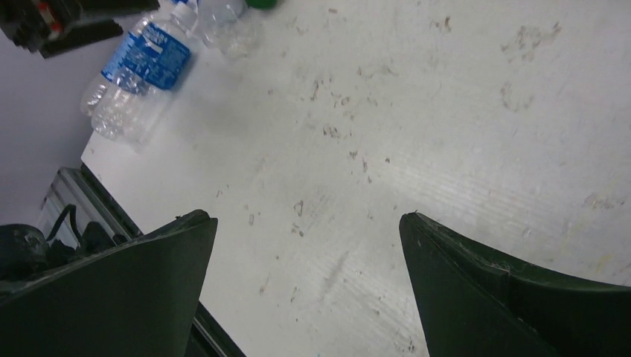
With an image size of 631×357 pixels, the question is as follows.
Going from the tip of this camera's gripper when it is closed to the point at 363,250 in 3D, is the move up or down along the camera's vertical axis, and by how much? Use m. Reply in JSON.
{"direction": "down", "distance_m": 0.042}

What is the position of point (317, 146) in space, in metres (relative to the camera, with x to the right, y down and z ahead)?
(0.004, -0.031, 0.316)

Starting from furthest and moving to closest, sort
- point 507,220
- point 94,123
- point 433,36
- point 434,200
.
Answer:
point 94,123 > point 433,36 > point 434,200 > point 507,220

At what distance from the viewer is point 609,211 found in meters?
0.193

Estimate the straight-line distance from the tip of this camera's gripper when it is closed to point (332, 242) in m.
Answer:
0.141

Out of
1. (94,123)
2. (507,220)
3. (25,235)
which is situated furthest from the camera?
(94,123)

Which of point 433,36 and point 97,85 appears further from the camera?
point 97,85

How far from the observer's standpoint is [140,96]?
0.492 meters

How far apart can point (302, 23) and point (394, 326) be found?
322mm

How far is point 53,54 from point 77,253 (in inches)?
11.18

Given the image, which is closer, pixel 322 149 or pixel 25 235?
pixel 322 149

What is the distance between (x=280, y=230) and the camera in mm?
316

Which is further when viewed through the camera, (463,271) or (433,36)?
(433,36)

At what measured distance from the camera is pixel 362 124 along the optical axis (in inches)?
11.64

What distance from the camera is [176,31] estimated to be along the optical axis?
0.439 meters

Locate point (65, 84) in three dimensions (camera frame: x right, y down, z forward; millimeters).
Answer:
(-429, -163, 554)

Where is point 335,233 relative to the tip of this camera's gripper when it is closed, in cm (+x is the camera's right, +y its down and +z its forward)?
(2.3, 3.0, 13.5)

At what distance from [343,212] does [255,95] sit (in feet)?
0.601

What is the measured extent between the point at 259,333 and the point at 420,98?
10.12 inches

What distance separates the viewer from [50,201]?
0.592 m

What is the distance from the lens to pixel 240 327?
31.4 centimetres

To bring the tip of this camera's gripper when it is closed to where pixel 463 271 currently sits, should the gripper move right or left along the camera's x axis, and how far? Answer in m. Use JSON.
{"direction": "right", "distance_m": 0.045}

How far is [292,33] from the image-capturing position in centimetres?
37.0

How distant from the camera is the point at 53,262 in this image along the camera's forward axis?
364mm

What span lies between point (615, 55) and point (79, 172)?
733mm

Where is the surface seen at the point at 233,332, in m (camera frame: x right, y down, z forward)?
(-0.079, 0.152, 0.317)

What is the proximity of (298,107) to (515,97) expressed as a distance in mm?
196
